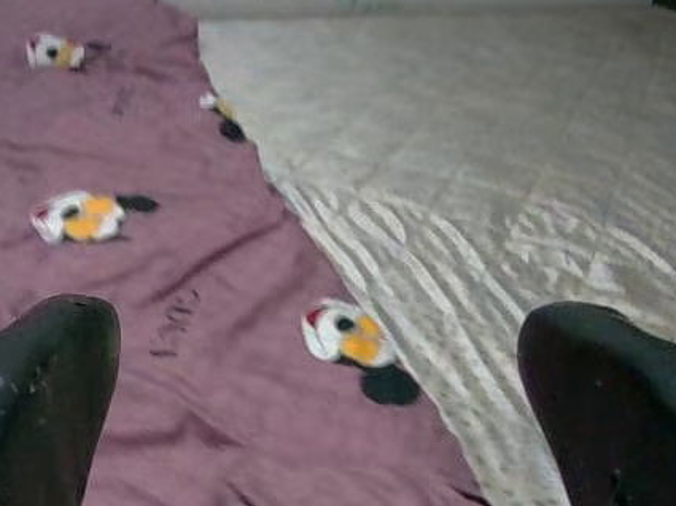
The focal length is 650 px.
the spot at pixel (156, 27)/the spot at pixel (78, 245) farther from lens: the spot at pixel (156, 27)
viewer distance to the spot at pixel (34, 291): 58.0 cm
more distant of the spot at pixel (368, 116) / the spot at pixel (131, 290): the spot at pixel (368, 116)
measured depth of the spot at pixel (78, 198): 72.2 cm
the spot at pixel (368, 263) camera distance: 71.5 cm
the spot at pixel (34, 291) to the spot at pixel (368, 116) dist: 61.4 cm
